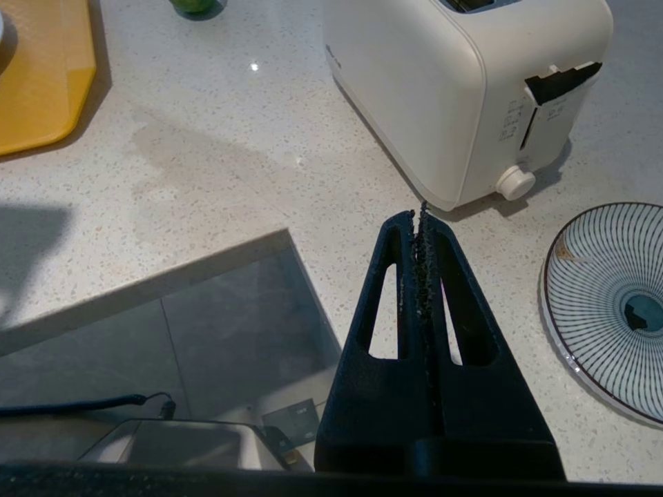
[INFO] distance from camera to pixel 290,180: 423 mm
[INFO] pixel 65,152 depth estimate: 446 mm
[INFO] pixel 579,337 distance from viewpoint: 336 mm
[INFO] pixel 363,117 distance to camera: 459 mm
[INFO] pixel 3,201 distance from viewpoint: 421 mm
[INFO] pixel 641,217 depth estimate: 364 mm
